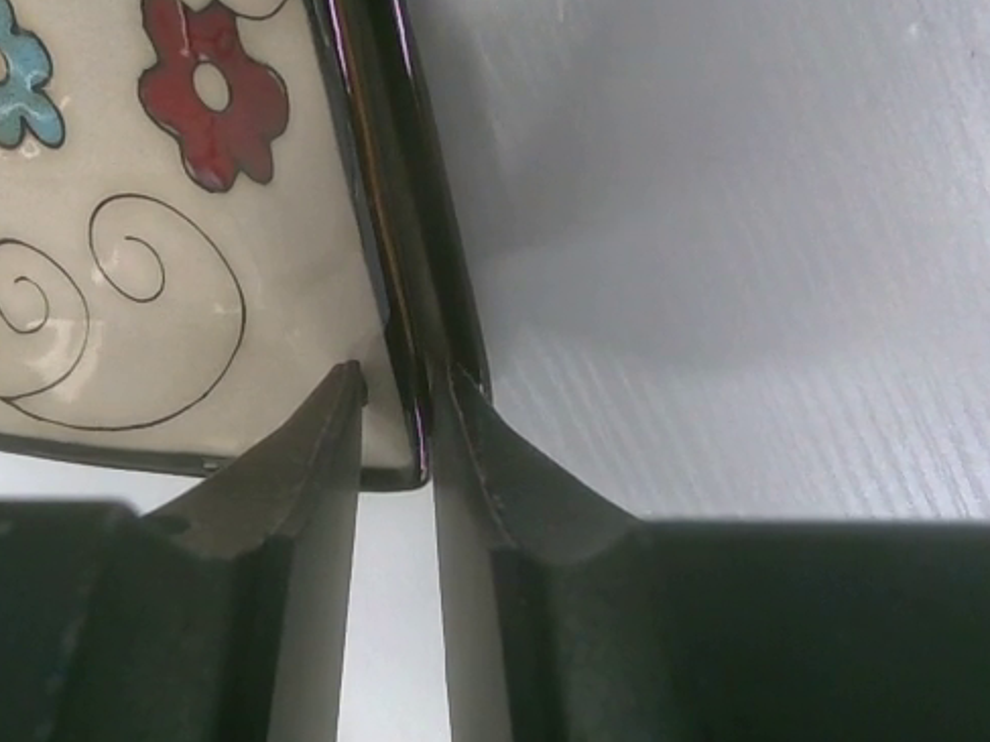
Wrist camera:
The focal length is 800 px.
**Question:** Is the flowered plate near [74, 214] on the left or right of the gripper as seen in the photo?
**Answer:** Left

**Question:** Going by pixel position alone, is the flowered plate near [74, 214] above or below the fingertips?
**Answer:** Above

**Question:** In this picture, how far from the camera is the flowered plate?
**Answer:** 0.172 m

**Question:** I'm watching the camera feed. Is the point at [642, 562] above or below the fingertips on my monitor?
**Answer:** Below

